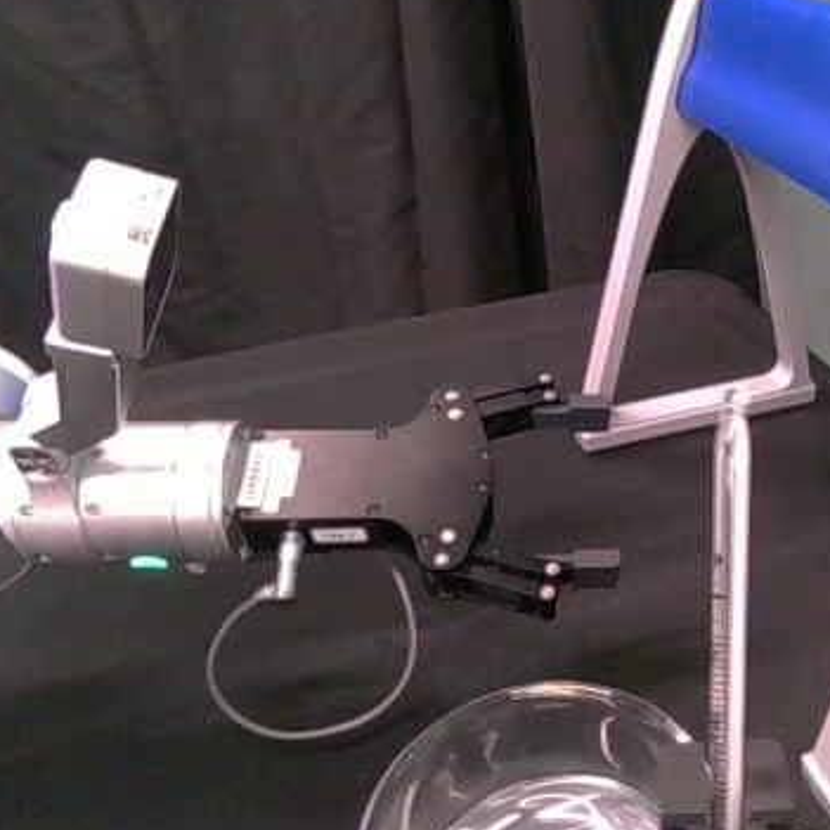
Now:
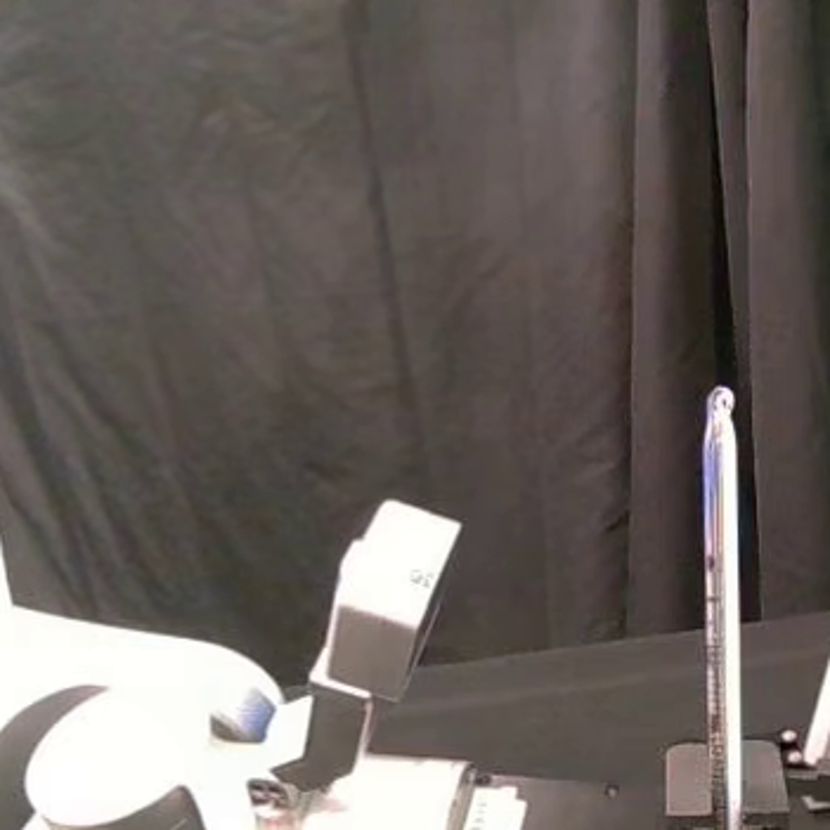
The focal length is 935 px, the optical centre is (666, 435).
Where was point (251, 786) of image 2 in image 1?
[15, 454]
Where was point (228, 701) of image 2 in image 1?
out of view
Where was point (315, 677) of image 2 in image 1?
[50, 340]
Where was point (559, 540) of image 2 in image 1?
[345, 227]
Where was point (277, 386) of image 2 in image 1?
out of view
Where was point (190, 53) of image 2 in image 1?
out of view
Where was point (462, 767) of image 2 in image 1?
[233, 425]
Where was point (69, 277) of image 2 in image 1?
out of view
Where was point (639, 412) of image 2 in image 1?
[415, 84]
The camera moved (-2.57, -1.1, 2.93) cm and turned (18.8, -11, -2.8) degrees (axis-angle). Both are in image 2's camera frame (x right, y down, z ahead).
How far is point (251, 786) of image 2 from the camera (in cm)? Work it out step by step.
Match in image 1: (15, 454)
Lens distortion: too large to triangulate
Estimated depth: about 31.3 cm
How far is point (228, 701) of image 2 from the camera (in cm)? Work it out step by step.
Match in image 1: out of view, so can't triangulate
Estimated depth: about 35.9 cm
